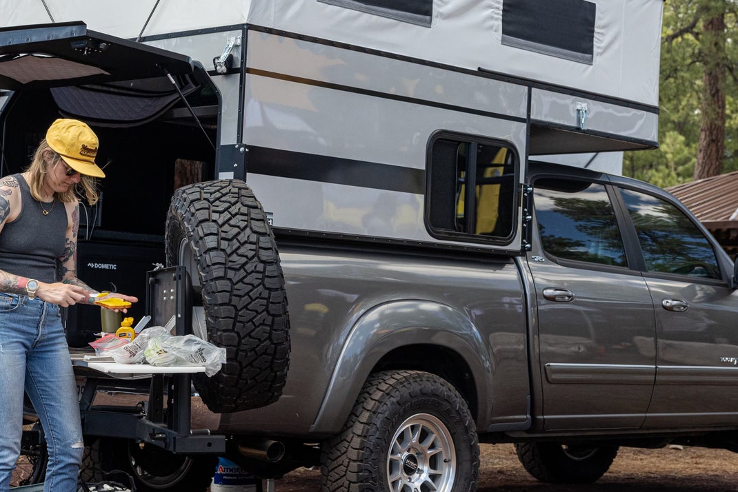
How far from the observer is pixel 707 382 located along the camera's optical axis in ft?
26.8

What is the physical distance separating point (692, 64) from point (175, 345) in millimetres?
19405

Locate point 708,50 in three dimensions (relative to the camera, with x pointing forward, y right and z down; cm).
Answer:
(2375, 571, -329)

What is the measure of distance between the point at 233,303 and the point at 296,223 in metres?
0.69

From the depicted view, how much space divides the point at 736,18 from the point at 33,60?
64.9 ft

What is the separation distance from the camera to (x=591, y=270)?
7.72 m

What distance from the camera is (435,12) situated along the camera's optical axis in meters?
7.03

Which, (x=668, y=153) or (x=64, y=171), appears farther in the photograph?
(x=668, y=153)

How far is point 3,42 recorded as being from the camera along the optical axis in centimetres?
606

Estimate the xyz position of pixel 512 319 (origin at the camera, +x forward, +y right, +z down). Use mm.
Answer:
(7132, 718, 368)

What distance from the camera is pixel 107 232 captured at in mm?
7458

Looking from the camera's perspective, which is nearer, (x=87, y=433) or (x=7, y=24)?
(x=87, y=433)

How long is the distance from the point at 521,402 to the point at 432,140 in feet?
4.66

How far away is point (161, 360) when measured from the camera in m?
5.66

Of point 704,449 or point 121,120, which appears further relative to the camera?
point 704,449

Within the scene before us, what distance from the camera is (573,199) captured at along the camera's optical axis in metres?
7.90

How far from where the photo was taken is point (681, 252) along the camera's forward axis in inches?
331

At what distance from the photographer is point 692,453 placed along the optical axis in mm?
12792

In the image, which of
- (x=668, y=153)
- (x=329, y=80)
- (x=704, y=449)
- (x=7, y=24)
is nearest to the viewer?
(x=329, y=80)

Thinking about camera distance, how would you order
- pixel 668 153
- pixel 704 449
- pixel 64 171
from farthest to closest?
pixel 668 153
pixel 704 449
pixel 64 171

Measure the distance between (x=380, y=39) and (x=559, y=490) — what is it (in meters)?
4.12

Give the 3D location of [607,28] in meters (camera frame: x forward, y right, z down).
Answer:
(8.05, 1.37, -1.24)

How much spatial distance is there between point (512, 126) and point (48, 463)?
3024mm
